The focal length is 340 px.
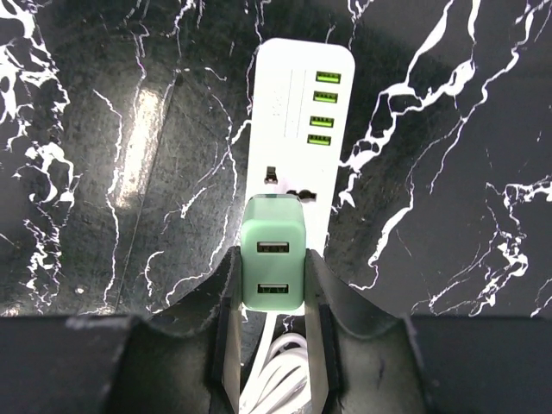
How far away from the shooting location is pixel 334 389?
0.064 meters

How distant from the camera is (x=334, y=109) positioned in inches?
6.78

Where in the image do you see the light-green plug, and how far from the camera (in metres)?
(272, 259), 0.133 metres

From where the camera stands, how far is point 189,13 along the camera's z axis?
0.185 meters

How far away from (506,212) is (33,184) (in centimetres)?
31.5

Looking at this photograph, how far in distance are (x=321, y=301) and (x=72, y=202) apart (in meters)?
0.207

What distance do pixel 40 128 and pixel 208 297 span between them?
19.2 cm

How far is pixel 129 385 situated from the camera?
0.037m

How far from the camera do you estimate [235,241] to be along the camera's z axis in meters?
0.233

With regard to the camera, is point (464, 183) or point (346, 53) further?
point (464, 183)

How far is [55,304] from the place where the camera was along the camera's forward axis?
0.256 metres

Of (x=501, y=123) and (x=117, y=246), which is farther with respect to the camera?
(x=117, y=246)

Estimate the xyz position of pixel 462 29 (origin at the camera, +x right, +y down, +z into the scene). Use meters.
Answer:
(0.101, -0.100, 0.184)

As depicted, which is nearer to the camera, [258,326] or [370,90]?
[370,90]

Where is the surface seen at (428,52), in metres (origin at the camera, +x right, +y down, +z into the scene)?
(0.084, -0.089, 0.189)

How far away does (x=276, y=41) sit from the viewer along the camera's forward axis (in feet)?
0.535

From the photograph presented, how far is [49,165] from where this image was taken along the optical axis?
0.712 feet

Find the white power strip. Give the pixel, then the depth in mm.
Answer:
[297,121], 174 mm

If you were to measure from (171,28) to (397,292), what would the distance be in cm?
22.6
